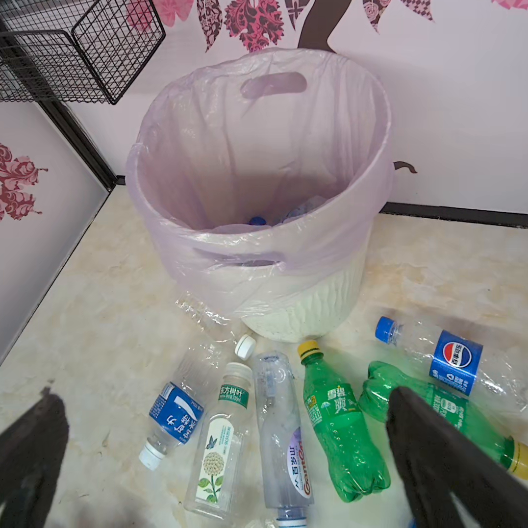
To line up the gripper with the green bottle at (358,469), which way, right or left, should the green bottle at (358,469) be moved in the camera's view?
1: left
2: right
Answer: 1
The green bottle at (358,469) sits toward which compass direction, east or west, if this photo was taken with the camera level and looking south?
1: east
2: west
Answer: 2
